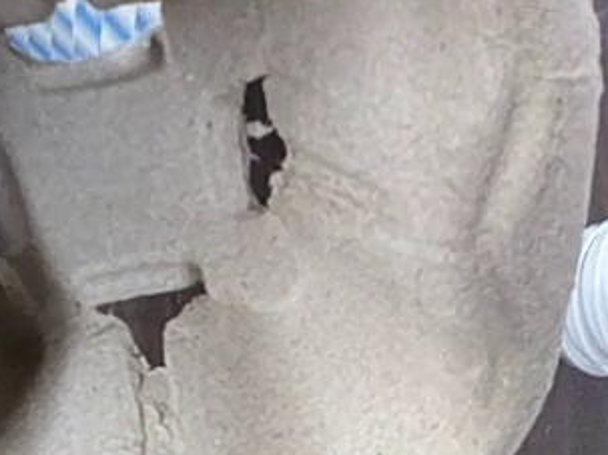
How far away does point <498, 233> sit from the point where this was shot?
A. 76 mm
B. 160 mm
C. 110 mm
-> A
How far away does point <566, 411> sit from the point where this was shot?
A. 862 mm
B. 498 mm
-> B
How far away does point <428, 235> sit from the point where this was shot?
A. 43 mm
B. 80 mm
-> B
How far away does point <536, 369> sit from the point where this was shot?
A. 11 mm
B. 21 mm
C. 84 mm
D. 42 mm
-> C
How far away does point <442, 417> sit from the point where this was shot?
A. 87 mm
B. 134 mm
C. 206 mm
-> A
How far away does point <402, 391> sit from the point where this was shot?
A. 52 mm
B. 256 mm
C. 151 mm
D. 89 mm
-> D
